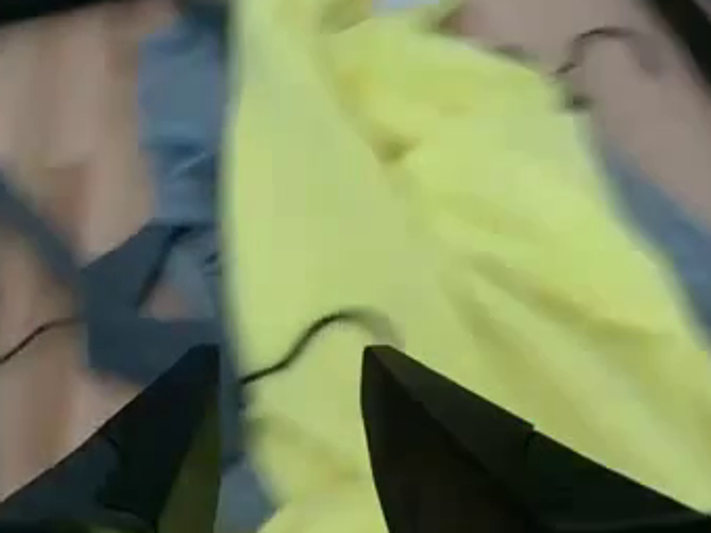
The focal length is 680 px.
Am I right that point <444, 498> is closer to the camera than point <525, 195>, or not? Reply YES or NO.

YES.

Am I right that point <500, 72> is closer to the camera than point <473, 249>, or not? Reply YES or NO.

NO.

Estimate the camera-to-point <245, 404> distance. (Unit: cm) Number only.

32.8

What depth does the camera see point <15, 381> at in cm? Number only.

36.1

